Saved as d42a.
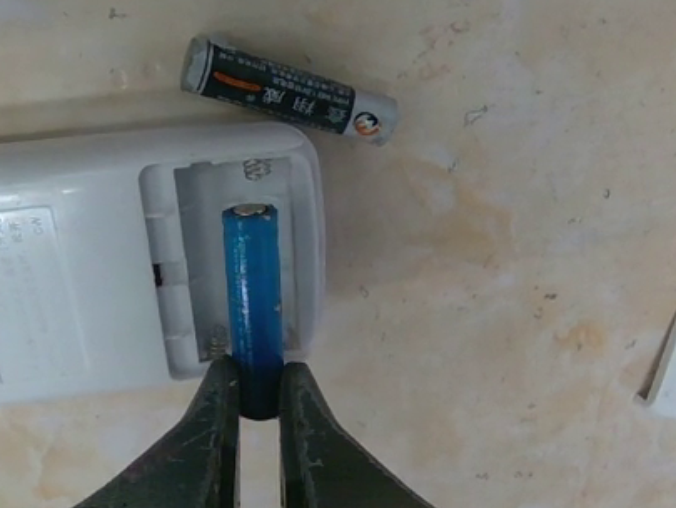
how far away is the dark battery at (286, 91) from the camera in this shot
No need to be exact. around 14 centimetres
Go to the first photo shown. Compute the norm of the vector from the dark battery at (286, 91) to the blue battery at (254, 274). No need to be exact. around 4 centimetres
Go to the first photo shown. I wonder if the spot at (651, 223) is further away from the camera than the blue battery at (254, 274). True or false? true
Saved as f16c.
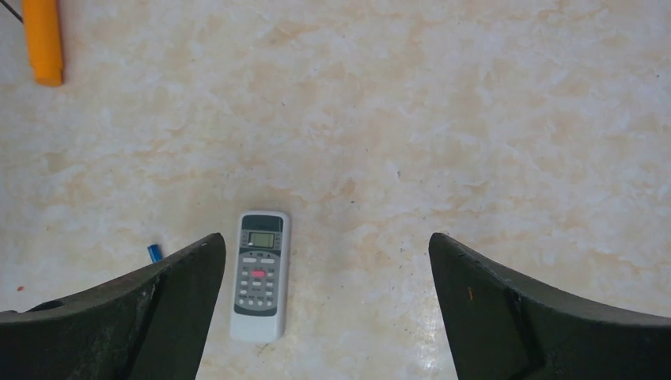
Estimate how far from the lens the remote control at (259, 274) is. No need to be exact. around 35 centimetres
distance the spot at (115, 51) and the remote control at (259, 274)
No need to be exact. around 34 centimetres
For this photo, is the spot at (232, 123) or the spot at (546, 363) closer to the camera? the spot at (546, 363)
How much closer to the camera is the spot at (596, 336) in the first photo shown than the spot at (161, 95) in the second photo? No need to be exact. 22 centimetres
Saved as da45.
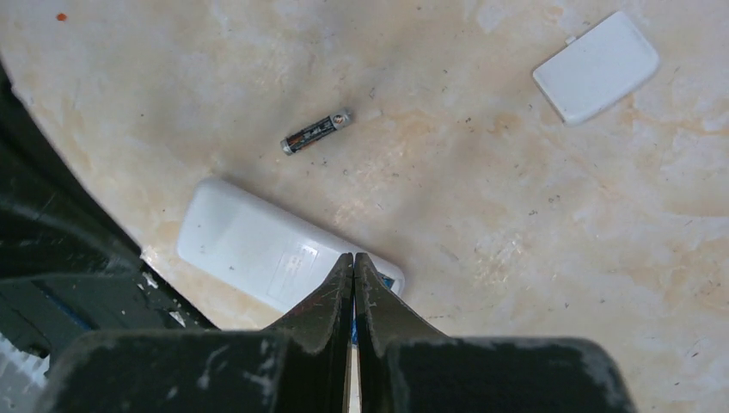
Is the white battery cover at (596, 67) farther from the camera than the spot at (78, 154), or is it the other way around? the spot at (78, 154)
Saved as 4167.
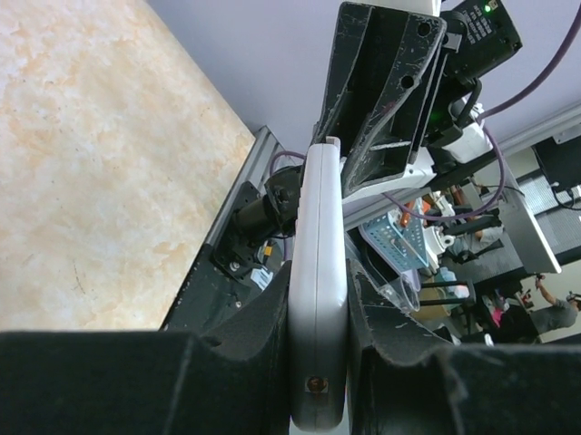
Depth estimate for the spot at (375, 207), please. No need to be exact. around 91 centimetres
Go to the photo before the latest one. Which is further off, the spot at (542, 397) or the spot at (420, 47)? the spot at (420, 47)
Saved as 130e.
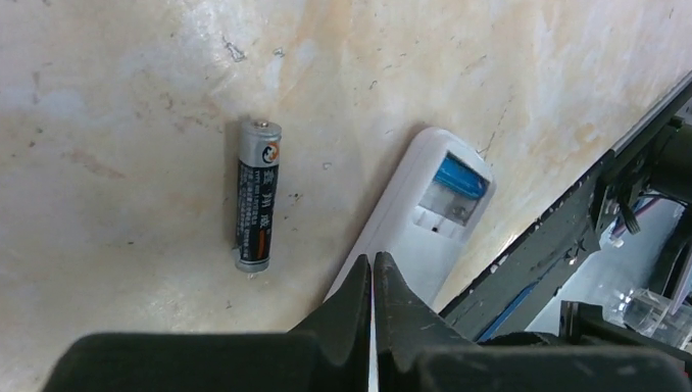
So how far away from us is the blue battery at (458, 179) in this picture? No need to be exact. around 17 centimetres
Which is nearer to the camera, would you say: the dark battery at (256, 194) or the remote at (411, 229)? the dark battery
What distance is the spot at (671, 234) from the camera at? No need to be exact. around 69 centimetres
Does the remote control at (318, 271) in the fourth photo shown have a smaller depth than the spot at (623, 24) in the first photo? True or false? true
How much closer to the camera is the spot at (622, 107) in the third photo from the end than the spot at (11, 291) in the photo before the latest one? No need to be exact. 14 centimetres
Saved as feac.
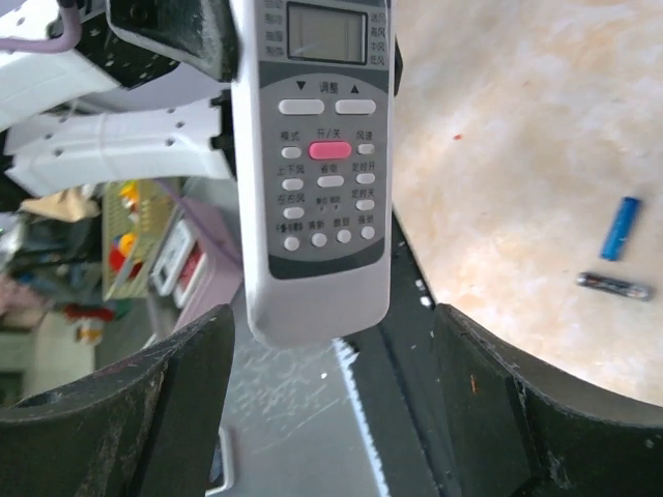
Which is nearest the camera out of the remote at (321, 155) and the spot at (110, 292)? the remote at (321, 155)
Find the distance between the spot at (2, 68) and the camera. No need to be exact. around 31 centimetres
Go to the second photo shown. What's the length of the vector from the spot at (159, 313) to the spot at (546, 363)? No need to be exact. around 9 centimetres
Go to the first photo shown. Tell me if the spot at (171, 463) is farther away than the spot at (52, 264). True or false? false
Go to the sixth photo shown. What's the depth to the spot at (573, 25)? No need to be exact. around 34 centimetres
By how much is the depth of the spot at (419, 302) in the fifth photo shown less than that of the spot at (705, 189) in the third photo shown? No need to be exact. 9 centimetres
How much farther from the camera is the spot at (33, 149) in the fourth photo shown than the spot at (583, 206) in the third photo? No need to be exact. 20 centimetres
